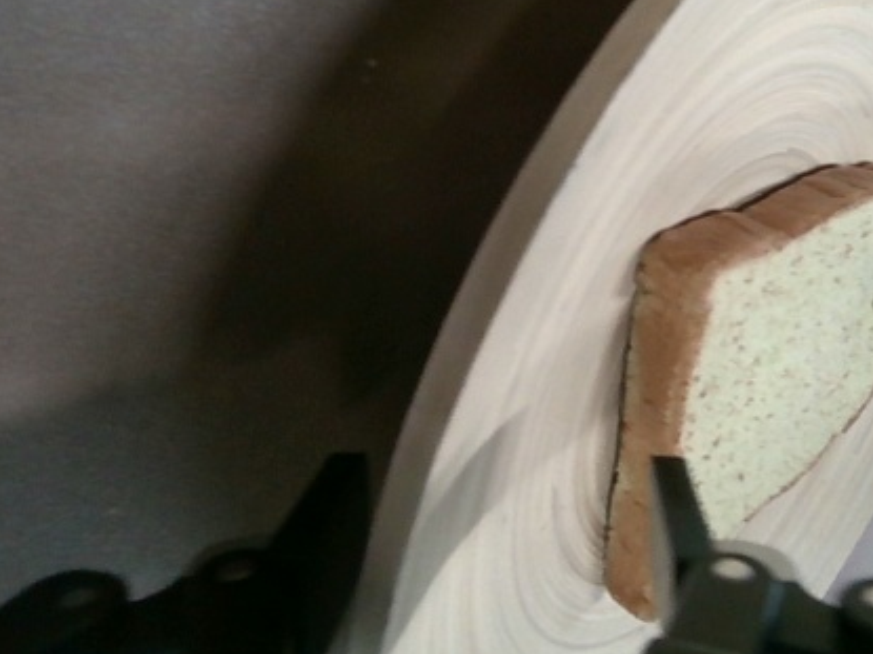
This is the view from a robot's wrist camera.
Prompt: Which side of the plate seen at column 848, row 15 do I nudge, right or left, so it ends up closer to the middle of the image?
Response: right

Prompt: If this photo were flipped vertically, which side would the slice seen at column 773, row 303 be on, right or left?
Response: right

